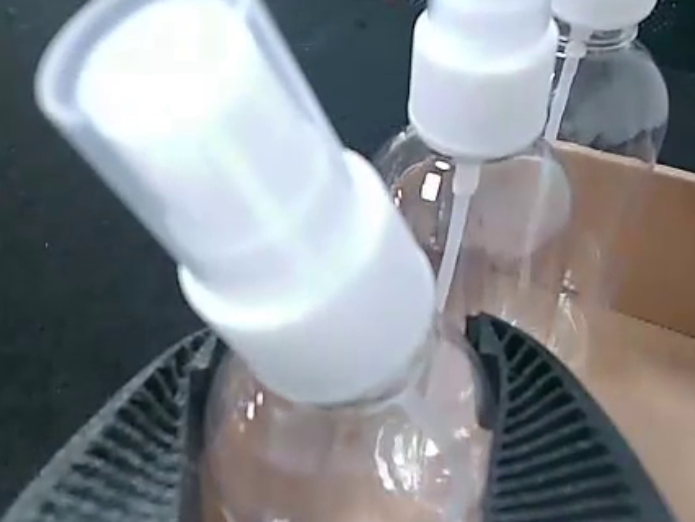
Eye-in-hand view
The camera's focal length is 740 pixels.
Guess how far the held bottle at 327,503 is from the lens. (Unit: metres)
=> roughly 0.110 metres
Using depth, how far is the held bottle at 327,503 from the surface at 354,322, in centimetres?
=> roughly 3.5 centimetres
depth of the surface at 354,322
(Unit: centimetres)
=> roughly 8.9 centimetres
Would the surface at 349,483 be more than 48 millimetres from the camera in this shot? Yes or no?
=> yes
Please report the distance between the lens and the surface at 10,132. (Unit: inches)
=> roughly 12.1 inches
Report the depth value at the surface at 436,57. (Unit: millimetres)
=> roughly 112 millimetres
